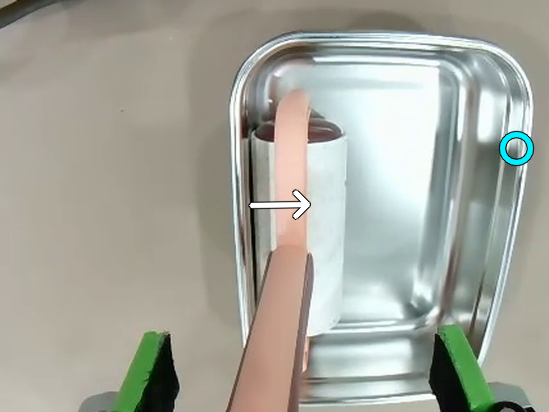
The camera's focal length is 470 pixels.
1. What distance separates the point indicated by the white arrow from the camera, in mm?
about 196 mm
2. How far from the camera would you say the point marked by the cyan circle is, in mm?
about 184 mm
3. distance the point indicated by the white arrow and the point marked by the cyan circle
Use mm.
about 96 mm
